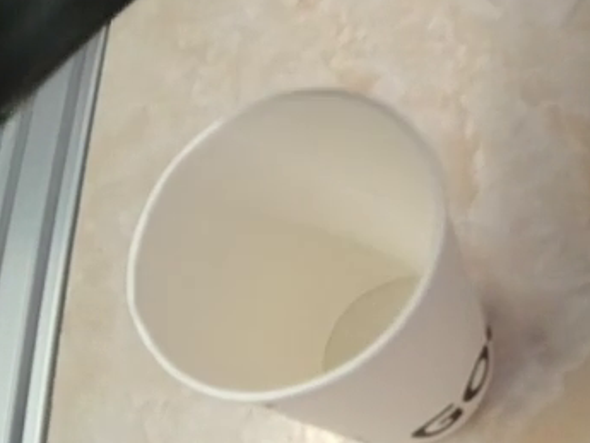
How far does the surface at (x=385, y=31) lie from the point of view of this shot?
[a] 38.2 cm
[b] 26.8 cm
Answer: a
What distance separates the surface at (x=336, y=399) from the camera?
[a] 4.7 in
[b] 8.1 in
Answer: b
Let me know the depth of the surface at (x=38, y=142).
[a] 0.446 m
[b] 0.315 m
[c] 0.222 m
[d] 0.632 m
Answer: a
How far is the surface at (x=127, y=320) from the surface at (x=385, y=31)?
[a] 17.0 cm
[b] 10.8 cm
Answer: a
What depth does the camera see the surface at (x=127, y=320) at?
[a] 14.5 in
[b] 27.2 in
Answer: a
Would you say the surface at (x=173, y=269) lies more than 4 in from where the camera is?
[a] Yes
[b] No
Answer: a
